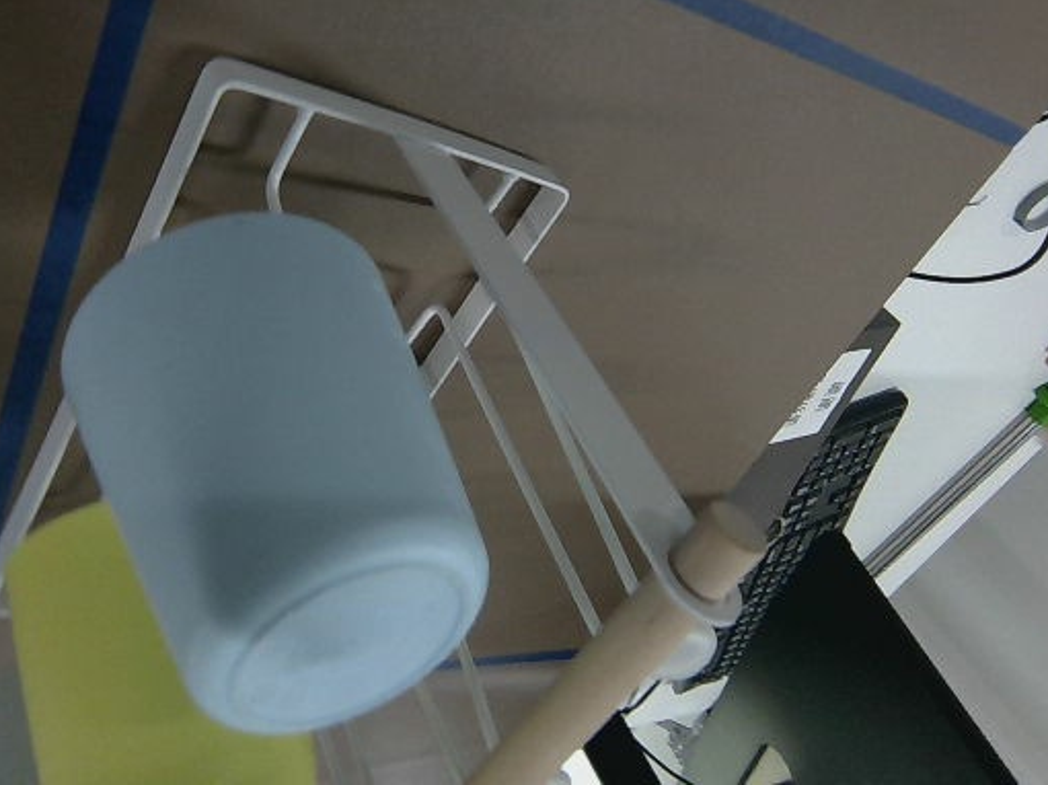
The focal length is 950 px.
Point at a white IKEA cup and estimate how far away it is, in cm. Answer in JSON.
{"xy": [247, 389], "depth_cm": 17.1}
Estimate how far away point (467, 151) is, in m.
0.301
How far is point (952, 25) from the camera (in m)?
0.373
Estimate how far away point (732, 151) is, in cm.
36.9
